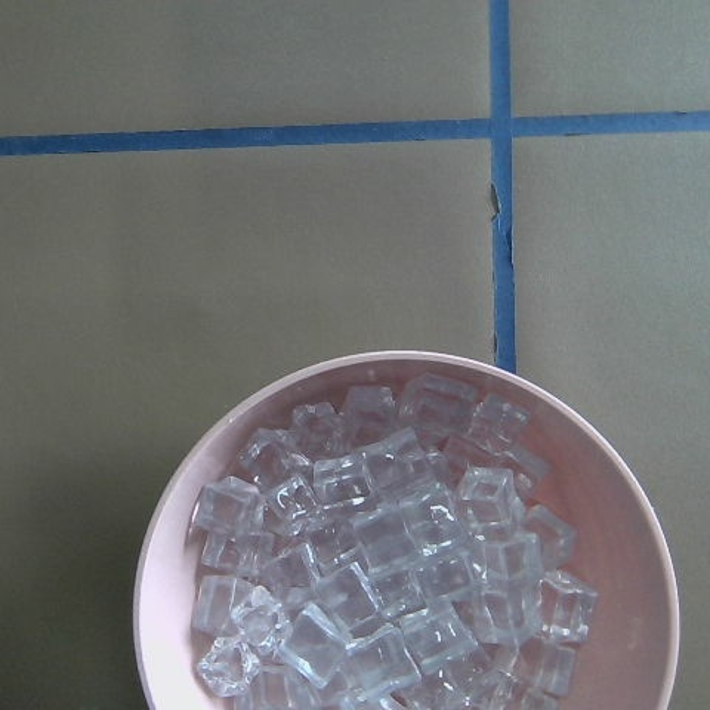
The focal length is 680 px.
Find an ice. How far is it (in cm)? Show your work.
Location: (228, 666)
Endpoints: (209, 652), (249, 683)
Size in the image = √((249 - 209)² + (683 - 652)²) = 51 px
Actual size ≈ 2.2 cm
Distance from the camera = focal length · actual size / size in the image = 680 · 2.2 / 51 = 29.3 cm
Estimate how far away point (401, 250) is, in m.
0.355
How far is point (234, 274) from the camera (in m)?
0.360
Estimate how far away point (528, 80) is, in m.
0.351
